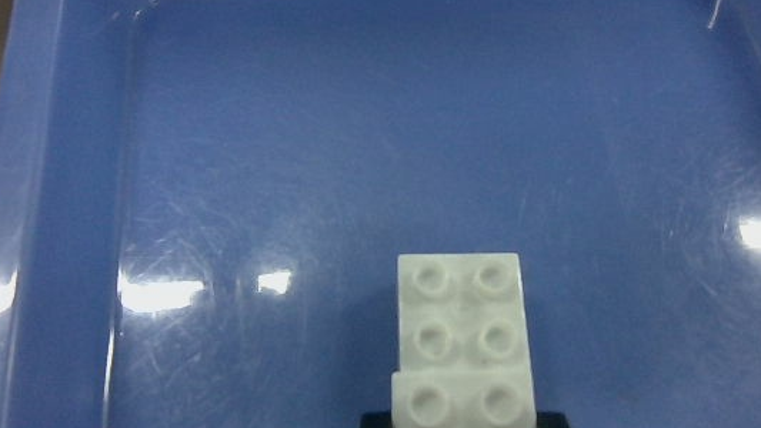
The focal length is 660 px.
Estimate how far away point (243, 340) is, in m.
0.181
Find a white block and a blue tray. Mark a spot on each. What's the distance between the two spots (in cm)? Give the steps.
White block: pixel (463, 401), depth ≈ 15.3 cm
Blue tray: pixel (279, 83), depth ≈ 22.1 cm
Offset in the image plane ≈ 10.4 cm
Depth offset = 22.1 - 15.3 = 6.8 cm
Total distance = sqrt(offset in the image plane^2 + depth offset^2) = sqrt(10.4^2 + 6.8^2) = 12.4 cm
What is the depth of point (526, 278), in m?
0.193
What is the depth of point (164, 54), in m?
0.225
